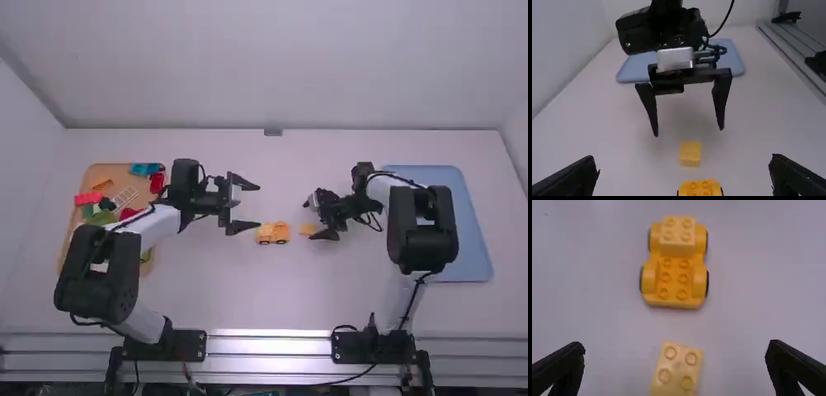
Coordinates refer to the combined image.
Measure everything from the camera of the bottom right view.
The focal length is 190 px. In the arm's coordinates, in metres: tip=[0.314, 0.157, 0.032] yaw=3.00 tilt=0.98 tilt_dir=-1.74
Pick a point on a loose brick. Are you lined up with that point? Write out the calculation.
Loose brick: at (677, 370)
Where the gripper would land if lowered vertically: (674, 365)
Error right in the image ≈ 0.002 m
Error up in the image ≈ -0.003 m
Image right, in the arm's axes = (cos(yaw), sin(yaw)) = (cos(3.00), sin(3.00)) = (-0.990, 0.141)
Image up, in the arm's axes = (-sin(yaw), cos(yaw)) = (-0.141, -0.990)
Move = error right × image right + error up × image up = 0.002 × (-0.990, 0.141) + (-0.003) × (-0.141, -0.990) = (-0.002, 0.003) m
Target = tip + move = (0.314, 0.157) + (-0.002, 0.003) = (0.312, 0.160) m
Length of the move = √((-0.002)² + 0.003²) = 0.004 m
Lined up (within 0.02 m)? 0.004 < 0.02, so yes
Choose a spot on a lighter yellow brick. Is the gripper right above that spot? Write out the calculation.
Lighter yellow brick: at (678, 235)
Where the gripper would land if lowered vertically: (674, 365)
Error right in the image ≈ 0.004 m
Error up in the image ≈ 0.109 m
Image right, in the arm's axes = (cos(yaw), sin(yaw)) = (cos(3.00), sin(3.00)) = (-0.990, 0.141)
Image up, in the arm's axes = (-sin(yaw), cos(yaw)) = (-0.141, -0.990)
Move = error right × image right + error up × image up = 0.004 × (-0.990, 0.141) + 0.109 × (-0.141, -0.990) = (-0.019, -0.107) m
Target = tip + move = (0.314, 0.157) + (-0.019, -0.107) = (0.295, 0.050) m
Length of the move = √((-0.019)² + (-0.107)²) = 0.109 m
Lined up (within 0.02 m)? 0.109 ≥ 0.02, so no
